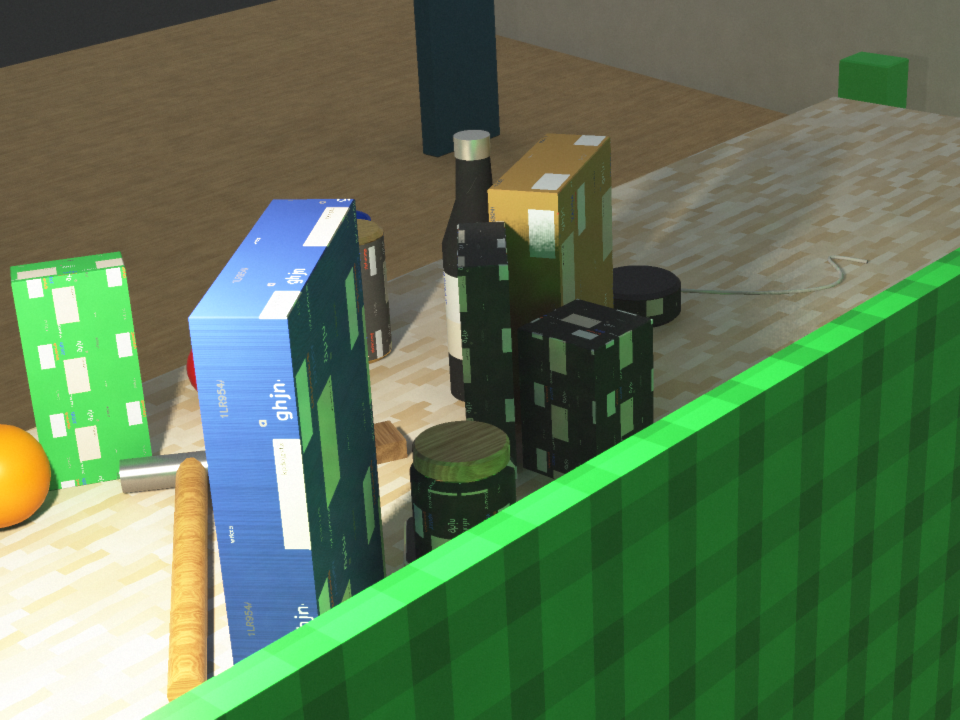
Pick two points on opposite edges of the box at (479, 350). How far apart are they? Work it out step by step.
Physical size ≈ 3.7 cm
Endpoints: (462, 352), (511, 349)
Size in the image = √((511 − 462)² + (352 − 349)²) = 49 px
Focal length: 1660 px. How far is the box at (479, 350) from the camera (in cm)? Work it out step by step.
Depth = focal length × physical size ÷ size in the image = 1660 × 3.7 ÷ 49 = 125.3 cm
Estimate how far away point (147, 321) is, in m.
3.771
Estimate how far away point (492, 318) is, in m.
1.251
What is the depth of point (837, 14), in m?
4.768
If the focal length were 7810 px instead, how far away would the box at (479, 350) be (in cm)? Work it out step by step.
Depth = focal length × physical size ÷ size in the image = 7810 × 3.7 ÷ 49 = 589.7 cm
